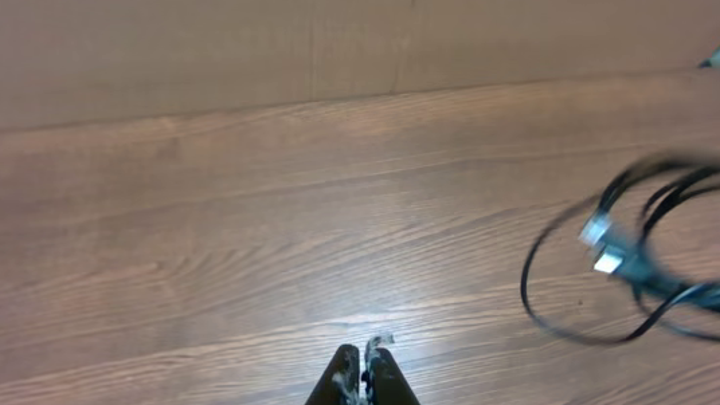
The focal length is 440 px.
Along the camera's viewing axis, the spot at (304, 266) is 24.2 inches out.
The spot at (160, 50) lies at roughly 24.2 inches from the camera.
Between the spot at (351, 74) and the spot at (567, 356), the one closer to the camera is the spot at (567, 356).
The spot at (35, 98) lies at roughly 25.2 inches from the camera.
